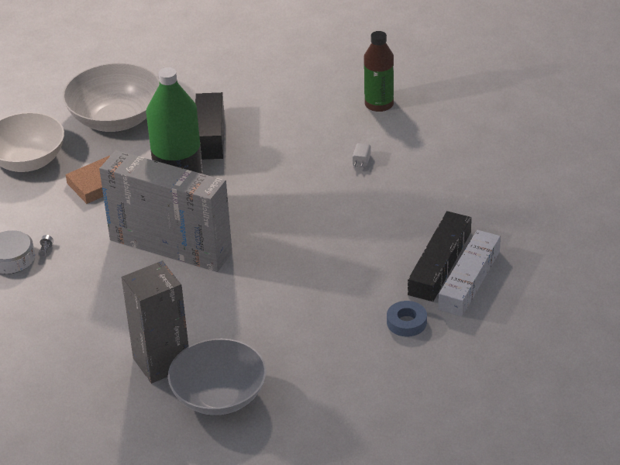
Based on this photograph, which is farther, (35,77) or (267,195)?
(35,77)

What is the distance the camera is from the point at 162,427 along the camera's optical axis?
2.635m

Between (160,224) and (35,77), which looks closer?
(160,224)

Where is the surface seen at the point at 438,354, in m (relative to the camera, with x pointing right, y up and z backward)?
(0.211, -0.201, -2.738)

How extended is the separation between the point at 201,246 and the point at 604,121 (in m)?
0.851

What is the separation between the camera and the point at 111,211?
9.626 ft

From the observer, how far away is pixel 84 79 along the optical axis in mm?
3283

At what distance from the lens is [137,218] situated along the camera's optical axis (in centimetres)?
291.4

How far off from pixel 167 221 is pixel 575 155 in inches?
31.25

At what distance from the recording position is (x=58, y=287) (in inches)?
113.89

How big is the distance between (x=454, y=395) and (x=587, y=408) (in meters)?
0.211

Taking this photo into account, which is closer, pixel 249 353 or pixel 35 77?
pixel 249 353

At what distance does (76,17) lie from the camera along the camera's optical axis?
3540 mm

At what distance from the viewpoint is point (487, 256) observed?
112.61 inches

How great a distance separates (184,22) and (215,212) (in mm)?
801

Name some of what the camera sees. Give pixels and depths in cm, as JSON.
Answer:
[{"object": "box", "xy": [155, 318], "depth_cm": 262.8}, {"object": "bottle", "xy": [378, 74], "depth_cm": 319.1}]

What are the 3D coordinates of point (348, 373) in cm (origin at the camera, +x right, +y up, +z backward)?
(6.2, -23.0, -271.1)

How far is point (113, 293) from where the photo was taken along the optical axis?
287.7 centimetres
